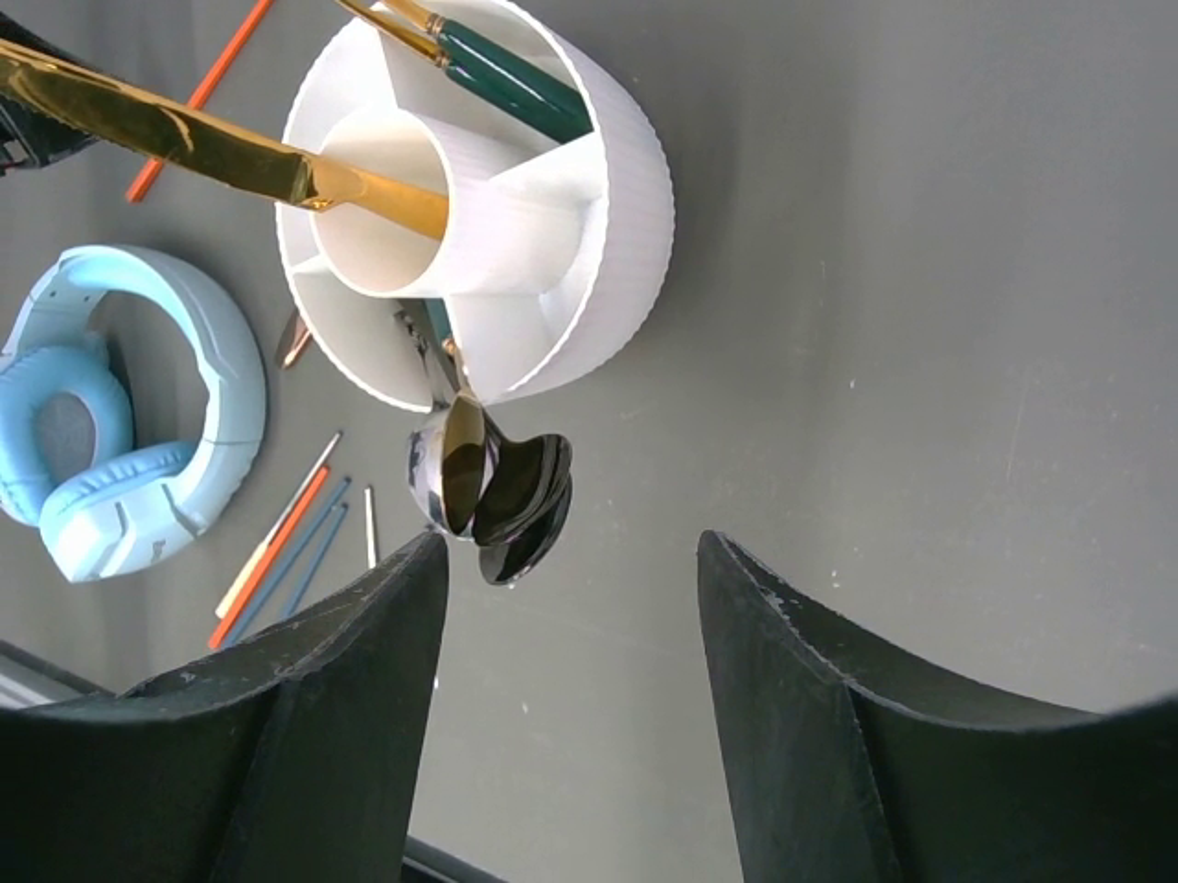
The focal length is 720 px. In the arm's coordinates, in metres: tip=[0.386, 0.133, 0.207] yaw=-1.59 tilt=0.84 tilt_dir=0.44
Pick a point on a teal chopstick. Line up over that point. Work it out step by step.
Teal chopstick: at (337, 523)
Where the gripper would land: (764, 439)
Error right in the picture ~ -0.258 m
Error up in the picture ~ -0.069 m
Picture right, in the arm's axes = (cos(yaw), sin(yaw)) = (cos(-1.59), sin(-1.59)) = (-0.019, -1.000)
Picture up, in the arm's axes = (-sin(yaw), cos(yaw)) = (1.000, -0.019)
Move = error right * picture right + error up * picture up = -0.258 * (-0.019, -1.000) + (-0.069) * (1.000, -0.019) = (-0.064, 0.259) m
Target = tip + move = (0.386, 0.133) + (-0.064, 0.259) = (0.322, 0.392) m
Length of the move = sqrt((-0.064)**2 + 0.259**2) = 0.267 m
Lined up before the move (within 0.02 m)? 0.267 >= 0.02, so no
